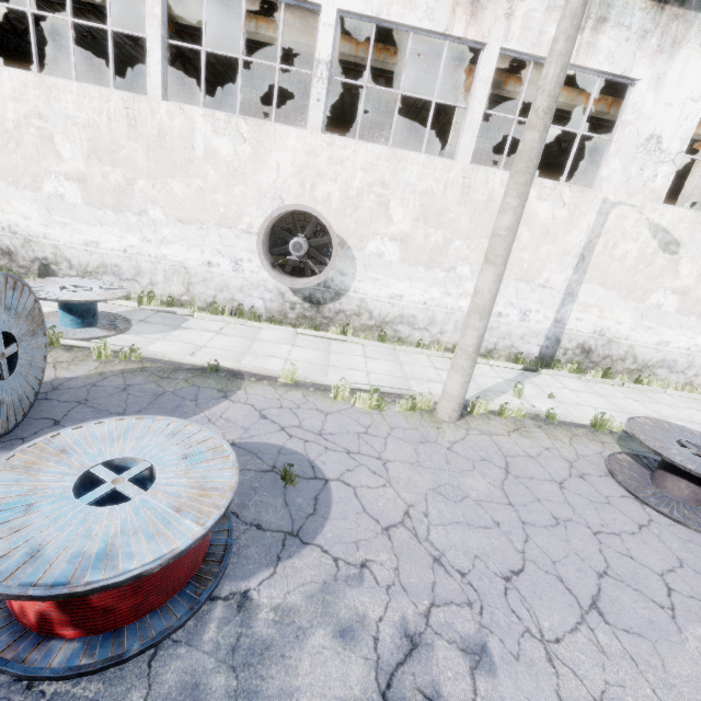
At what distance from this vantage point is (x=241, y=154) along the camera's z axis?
30.8 feet

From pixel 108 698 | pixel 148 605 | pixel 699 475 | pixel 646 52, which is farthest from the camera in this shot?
pixel 646 52

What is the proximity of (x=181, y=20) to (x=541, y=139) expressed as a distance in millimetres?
12062

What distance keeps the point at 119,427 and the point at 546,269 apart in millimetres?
11302

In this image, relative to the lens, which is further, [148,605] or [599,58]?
[599,58]

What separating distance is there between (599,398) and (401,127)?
22.3 m

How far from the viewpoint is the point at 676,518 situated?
5.37 meters

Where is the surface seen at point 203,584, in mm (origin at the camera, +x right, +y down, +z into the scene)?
(-1368, 2172, 3256)

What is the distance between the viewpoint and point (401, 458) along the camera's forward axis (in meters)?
5.66

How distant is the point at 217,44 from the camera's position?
16859 millimetres

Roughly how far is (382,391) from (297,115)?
24.7 meters

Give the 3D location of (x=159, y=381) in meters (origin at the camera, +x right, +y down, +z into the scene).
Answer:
(-3.56, 0.58, 6.54)

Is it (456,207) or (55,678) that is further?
(456,207)

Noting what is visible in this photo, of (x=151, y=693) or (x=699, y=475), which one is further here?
(x=699, y=475)

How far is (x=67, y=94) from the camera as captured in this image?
8.86m

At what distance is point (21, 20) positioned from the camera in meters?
18.3

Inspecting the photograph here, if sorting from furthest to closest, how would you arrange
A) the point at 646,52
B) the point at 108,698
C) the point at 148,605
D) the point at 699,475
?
the point at 646,52 → the point at 699,475 → the point at 148,605 → the point at 108,698

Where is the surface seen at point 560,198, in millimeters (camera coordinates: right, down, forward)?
(5933, -4291, 9914)

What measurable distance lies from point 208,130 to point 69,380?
7108 millimetres

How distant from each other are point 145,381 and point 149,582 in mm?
4417

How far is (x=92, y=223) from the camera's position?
391 inches

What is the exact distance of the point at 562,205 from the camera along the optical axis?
998 centimetres

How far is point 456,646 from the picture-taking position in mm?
3176
